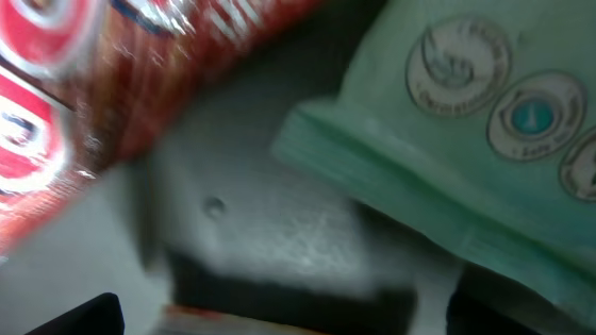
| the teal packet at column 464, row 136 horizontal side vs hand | right |
